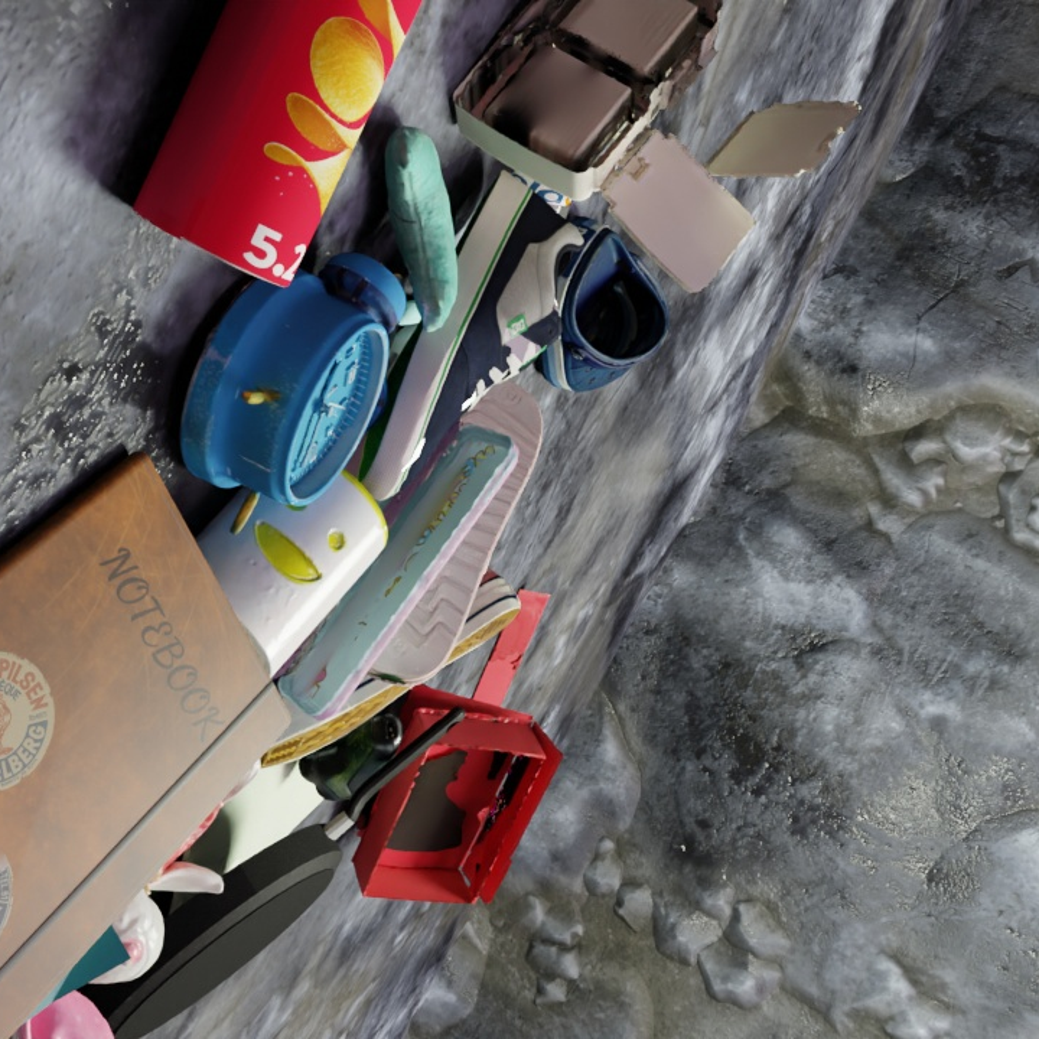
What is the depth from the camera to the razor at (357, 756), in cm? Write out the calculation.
Edges: (303, 778), (400, 721)
Actual size across the view ≈ 8.7 cm
Apparent size = sqrt((400 - 303)^2 + (778 - 721)^2) = 113 px
Focal length ≈ 1320 px
Distance = focal length * actual size / apparent size = 1320 * 8.7 / 113 = 101.6 cm
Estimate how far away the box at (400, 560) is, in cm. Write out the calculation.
Edges: (506, 435), (298, 717)
Actual size across the view ≈ 22.1 cm
Apparent size = sqrt((506 - 298)^2 + (717 - 435)^2) = 350 px
Distance = focal length * actual size / apparent size = 1320 * 22.1 / 350 = 83.3 cm
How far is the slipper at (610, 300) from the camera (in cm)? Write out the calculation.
Edges: (598, 228), (597, 389)
Actual size across the view ≈ 13.5 cm
Apparent size = sqrt((598 - 597)^2 + (389 - 228)^2) = 161 px
Distance = focal length * actual size / apparent size = 1320 * 13.5 / 161 = 110.7 cm
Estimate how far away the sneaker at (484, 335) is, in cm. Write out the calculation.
Edges: (542, 191), (386, 502)
Actual size across the view ≈ 20.5 cm
Apparent size = sqrt((542 - 386)^2 + (502 - 191)^2) = 348 px
Distance = focal length * actual size / apparent size = 1320 * 20.5 / 348 = 77.8 cm
